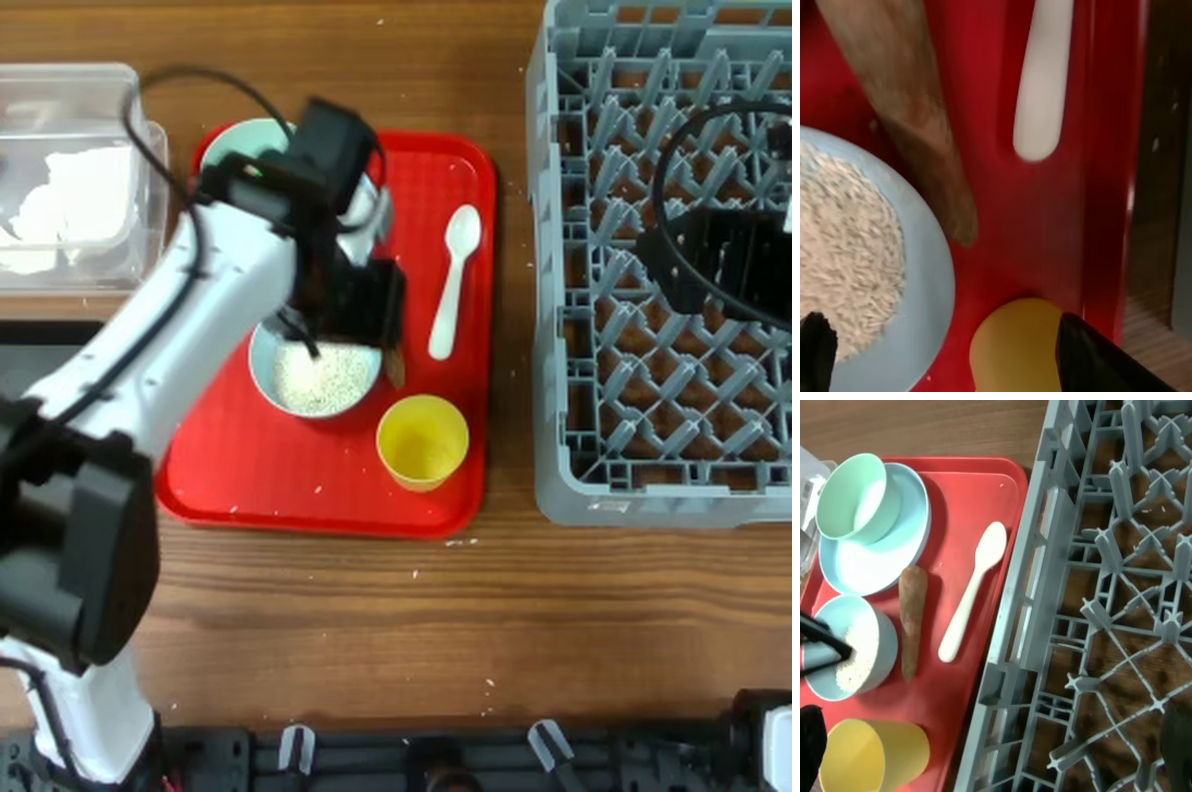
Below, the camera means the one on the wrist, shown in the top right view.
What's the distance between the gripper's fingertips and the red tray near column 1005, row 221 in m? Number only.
0.095

